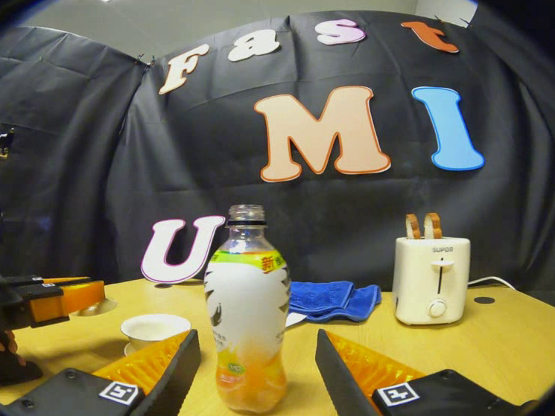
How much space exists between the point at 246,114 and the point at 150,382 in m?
0.810

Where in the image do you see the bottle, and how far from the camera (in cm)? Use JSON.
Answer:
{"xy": [248, 315], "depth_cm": 15.1}

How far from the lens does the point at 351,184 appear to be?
2.075 feet

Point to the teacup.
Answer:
(154, 327)

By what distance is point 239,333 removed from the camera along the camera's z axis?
0.150 metres

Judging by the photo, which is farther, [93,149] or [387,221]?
[93,149]

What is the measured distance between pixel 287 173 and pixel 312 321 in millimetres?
457

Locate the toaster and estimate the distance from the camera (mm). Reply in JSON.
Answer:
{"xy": [430, 280], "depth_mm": 328}

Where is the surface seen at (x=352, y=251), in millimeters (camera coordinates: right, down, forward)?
(209, 131, 625)

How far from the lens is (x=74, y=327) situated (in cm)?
29.2

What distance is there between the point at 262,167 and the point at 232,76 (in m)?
0.466

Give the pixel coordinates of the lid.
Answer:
(97, 306)

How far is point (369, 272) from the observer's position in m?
0.602

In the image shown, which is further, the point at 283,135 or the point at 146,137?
the point at 146,137

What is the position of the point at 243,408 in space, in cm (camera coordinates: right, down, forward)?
(-2.8, 20.6, 14.1)

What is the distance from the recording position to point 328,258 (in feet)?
2.120

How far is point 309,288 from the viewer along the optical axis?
1.913 ft

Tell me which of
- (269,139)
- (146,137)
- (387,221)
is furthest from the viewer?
(146,137)

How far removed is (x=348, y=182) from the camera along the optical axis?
0.637m

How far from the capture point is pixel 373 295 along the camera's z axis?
1.674 feet

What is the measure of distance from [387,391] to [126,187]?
1.044 m
